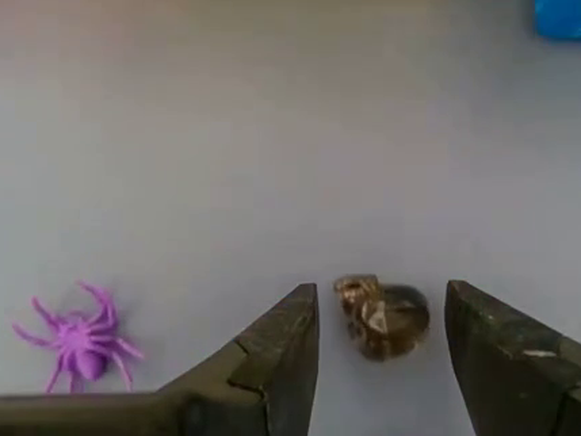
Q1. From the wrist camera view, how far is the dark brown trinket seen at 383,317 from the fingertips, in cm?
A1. 0.2 cm.

